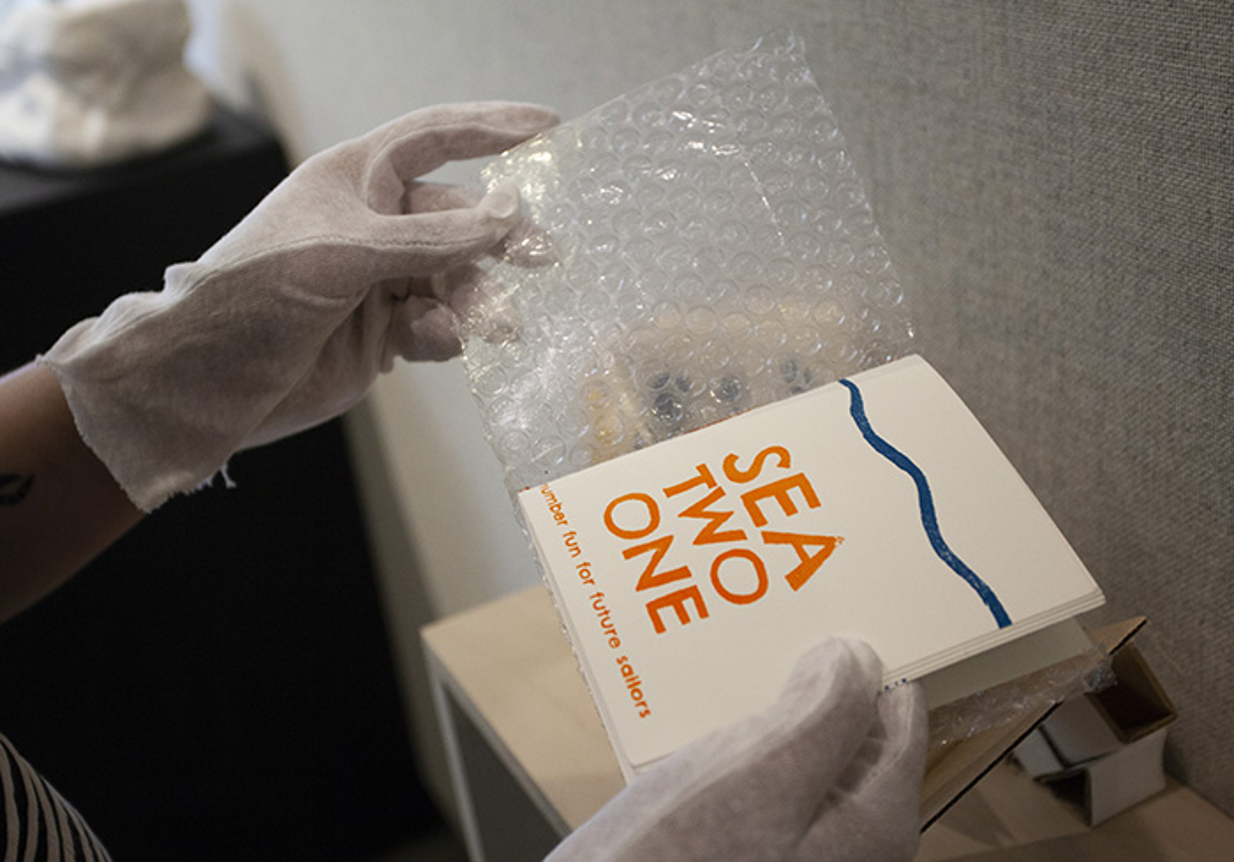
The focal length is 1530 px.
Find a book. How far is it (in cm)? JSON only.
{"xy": [804, 557], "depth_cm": 46.5}
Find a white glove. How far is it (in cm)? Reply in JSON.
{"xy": [293, 304], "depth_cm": 55.1}
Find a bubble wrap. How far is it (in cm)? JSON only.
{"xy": [679, 265], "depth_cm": 54.8}
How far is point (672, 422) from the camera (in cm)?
52.5
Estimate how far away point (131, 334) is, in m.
0.549
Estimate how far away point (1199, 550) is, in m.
0.523
